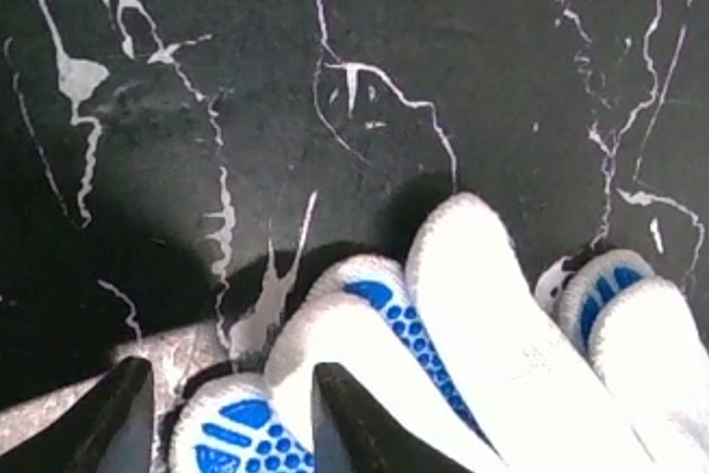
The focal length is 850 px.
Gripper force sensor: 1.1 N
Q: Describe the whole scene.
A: A black, marble-like surface with thin, pale streaks fills the upper part of the view. Rounded ends of white knitted fabric, some with bright blue patterns, come in from the bottom and right. Two dark gripper tips poke in at the lower left, near a lighter grey strip.
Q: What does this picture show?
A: It shows several white fabric items with blue rubbery patterns, which look like gloves or socks, lying on a dark surface with pale, jagged veins.
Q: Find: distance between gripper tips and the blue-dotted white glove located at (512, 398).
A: 7 centimeters
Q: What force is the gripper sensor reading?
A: The gripper force sensor reads 1.1 N.
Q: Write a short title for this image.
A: White and blue fabric on dark marbling
